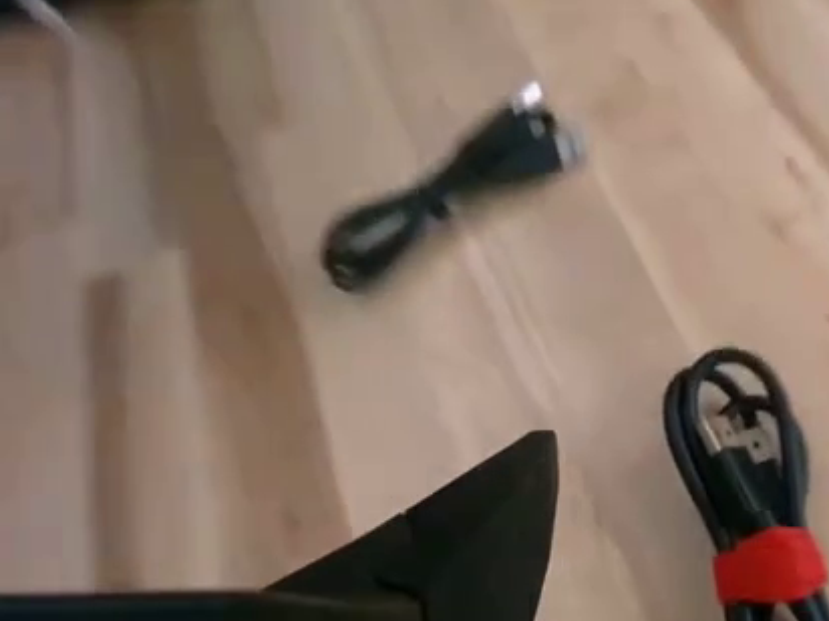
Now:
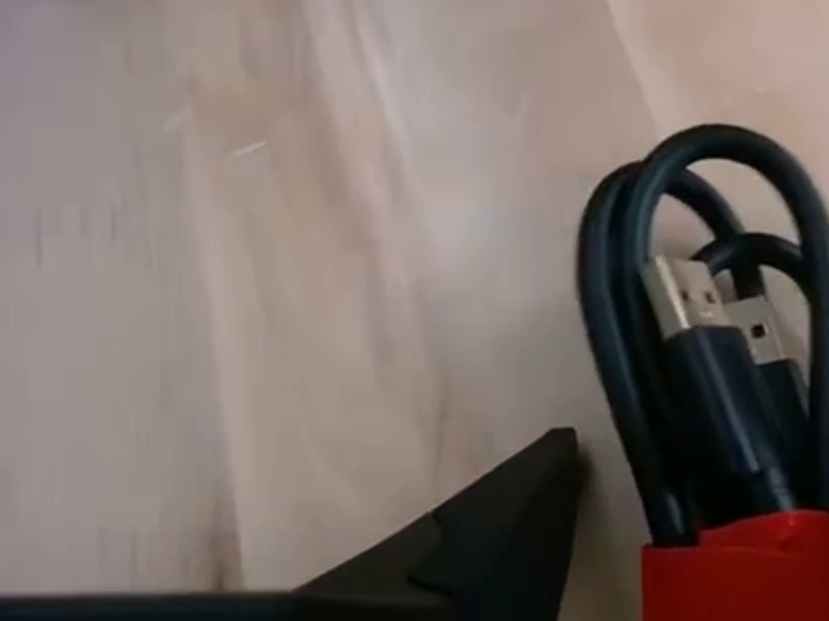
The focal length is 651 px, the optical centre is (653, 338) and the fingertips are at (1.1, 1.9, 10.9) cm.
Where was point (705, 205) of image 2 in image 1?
[718, 387]
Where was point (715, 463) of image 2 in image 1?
[739, 509]
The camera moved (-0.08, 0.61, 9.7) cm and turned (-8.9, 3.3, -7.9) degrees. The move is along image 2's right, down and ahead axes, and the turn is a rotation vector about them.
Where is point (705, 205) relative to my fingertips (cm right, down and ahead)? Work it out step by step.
In image 1: (718, 387)
Lens distortion: small
With the camera's turn undone = (718, 387) rotated by (8.9, -3.3, 7.9) degrees = (680, 292)
Shift in y = 292 - 205 = 87 px
Pixels from centre = 292 - 338 = -46 px
Depth = (focal length * move down - pixels from centre * move ahead) / shift = (651 * 0.61 - (-46) * 9.7) / 87 = (397.11 - (-446.2)) / 87 = 843.31 / 87 = 9.7 cm
Right of the camera = (x - centre x) * depth / focal length = (705 - 653) * 9.7 / 651 = 0.8 cm
Down from the camera = (y - centre y) * depth / focal length = (205 - 338) * 9.7 / 651 = -2.0 cm
From the fingertips = (right, down, depth) - fingertips = (0.8, -2.0, 9.7) - (1.1, 1.9, 10.9) = (-0.3, -3.9, -1.2) cm
Between the fingers? no
